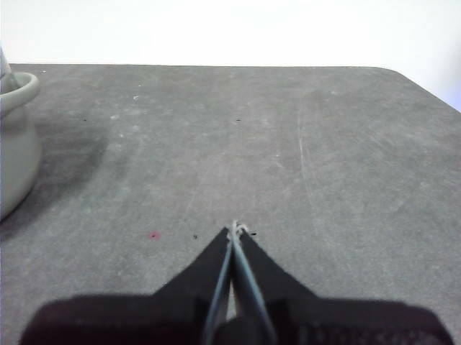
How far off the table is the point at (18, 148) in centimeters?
6.6 cm
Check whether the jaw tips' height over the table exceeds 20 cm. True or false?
false
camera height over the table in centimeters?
21.1 cm
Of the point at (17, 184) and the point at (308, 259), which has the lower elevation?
the point at (308, 259)
